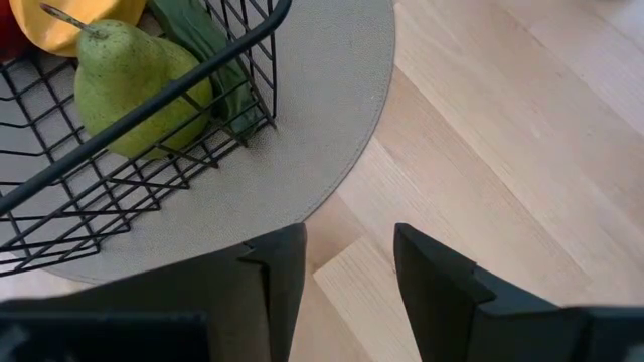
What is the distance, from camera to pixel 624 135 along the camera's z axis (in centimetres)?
22.3

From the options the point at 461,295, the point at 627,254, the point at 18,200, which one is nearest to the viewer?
the point at 461,295

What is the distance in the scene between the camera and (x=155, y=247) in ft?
0.775

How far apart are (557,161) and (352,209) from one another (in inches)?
5.75

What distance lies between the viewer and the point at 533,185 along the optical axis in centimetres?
22.2

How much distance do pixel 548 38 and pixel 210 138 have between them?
0.266 m

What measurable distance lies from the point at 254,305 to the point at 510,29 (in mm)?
282

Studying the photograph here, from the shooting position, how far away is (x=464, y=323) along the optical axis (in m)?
0.063

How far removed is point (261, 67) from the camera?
10.16 inches

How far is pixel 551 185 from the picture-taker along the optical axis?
0.726 feet

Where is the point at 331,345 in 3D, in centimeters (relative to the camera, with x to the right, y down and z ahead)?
(0.7, 10.7, 21.4)

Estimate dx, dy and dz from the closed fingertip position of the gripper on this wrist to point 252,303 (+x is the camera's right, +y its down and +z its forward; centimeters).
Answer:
(-2.3, 0.3, -5.1)

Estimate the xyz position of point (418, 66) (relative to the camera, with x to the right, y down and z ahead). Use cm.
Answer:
(7.4, -8.8, 24.8)

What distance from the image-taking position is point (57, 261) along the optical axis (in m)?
0.213

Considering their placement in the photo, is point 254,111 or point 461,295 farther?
point 254,111

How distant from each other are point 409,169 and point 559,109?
11.7 cm

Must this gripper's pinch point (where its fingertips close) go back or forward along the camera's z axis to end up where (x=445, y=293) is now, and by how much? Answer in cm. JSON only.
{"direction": "back", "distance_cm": 3.9}

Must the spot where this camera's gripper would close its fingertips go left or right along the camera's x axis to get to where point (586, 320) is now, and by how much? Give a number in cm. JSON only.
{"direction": "right", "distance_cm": 2.0}

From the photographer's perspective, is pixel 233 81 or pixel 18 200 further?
pixel 233 81

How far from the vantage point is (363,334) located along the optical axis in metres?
0.213

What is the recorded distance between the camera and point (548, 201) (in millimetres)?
219

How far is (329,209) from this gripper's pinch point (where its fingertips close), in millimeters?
123

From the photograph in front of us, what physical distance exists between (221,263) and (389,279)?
17.5 centimetres

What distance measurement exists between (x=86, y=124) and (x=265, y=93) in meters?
0.119

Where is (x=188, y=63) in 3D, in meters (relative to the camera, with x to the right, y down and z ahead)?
(-0.085, -0.076, 0.208)

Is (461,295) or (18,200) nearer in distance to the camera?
(461,295)

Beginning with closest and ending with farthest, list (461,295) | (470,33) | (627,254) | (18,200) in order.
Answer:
(461,295)
(18,200)
(627,254)
(470,33)
